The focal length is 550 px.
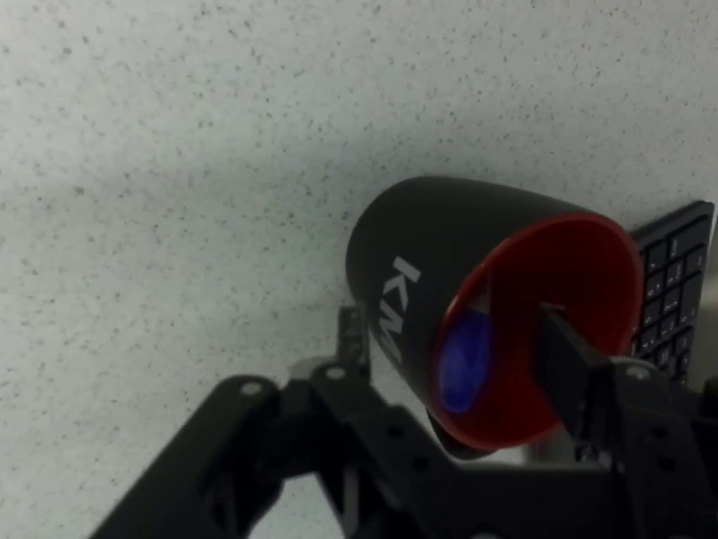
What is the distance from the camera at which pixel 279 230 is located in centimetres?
22.1

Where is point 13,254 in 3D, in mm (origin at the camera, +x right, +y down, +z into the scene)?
(-117, -5, 183)

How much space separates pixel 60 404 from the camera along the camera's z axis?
20.9 cm

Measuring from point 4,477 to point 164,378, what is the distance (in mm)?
69

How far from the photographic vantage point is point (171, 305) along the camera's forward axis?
214 mm

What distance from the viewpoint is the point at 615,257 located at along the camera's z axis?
19.4cm

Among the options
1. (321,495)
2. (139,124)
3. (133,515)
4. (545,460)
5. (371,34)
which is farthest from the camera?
(545,460)

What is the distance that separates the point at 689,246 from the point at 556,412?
8.88 inches

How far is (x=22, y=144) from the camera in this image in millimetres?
173

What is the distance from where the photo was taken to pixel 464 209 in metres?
0.189

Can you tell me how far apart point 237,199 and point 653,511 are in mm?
170

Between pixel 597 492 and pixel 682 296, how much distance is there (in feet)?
0.960

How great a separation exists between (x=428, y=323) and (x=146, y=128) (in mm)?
115

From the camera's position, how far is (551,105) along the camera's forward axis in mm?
256

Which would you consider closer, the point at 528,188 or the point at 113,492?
the point at 113,492

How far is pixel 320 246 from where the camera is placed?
0.232m

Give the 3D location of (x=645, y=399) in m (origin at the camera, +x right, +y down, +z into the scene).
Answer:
(0.058, 0.026, 0.112)

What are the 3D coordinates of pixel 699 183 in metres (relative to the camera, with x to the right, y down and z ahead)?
(0.198, -0.050, 0.323)

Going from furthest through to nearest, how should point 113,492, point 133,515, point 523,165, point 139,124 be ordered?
point 523,165 > point 113,492 > point 139,124 > point 133,515

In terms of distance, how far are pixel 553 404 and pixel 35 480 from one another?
199mm

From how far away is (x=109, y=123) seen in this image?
181mm

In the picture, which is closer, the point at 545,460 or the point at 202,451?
the point at 202,451

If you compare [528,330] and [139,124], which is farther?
[528,330]
